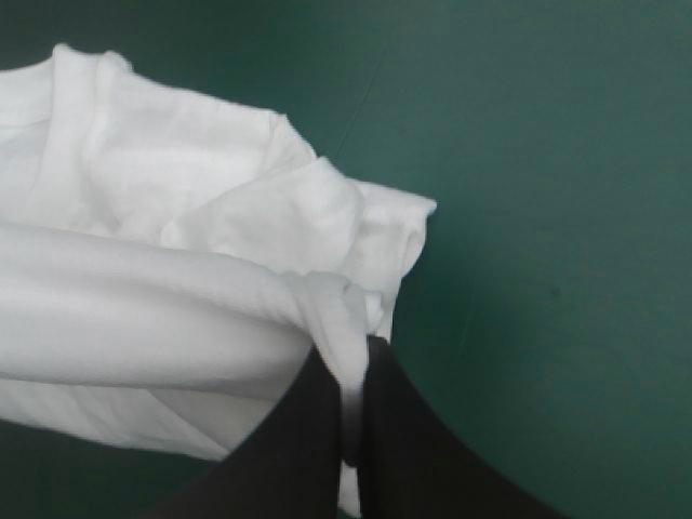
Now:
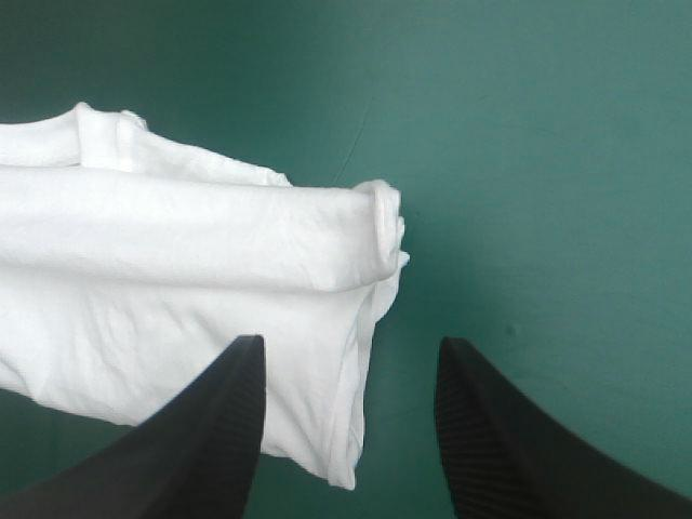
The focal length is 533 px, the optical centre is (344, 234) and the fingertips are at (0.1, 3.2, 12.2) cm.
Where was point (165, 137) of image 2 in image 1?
[152, 79]
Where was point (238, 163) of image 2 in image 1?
[236, 107]
